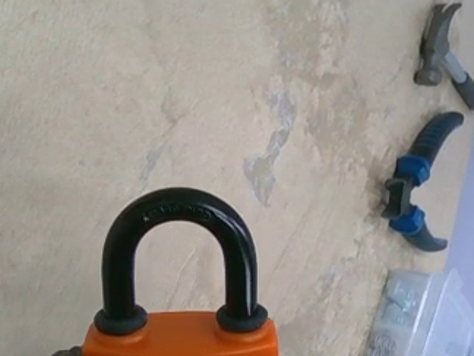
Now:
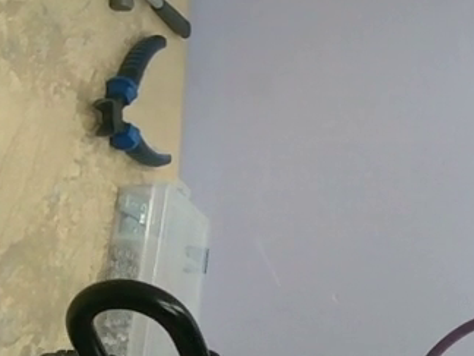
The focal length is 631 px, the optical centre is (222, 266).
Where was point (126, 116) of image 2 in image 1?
[414, 198]
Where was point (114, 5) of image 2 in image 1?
[420, 79]
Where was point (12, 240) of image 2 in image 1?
[283, 321]
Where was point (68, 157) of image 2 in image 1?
[348, 237]
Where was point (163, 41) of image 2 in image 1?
[460, 119]
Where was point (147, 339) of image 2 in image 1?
out of view
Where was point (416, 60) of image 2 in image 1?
out of view
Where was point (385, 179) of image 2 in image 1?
out of view
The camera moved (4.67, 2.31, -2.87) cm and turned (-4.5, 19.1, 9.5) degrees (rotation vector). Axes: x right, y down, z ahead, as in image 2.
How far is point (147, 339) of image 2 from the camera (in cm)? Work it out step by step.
Same point in image 1: out of view, so can't triangulate
Estimated depth ~ 52.0 cm
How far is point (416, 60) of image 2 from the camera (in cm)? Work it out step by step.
Same point in image 1: out of view, so can't triangulate
Estimated depth ~ 64.6 cm
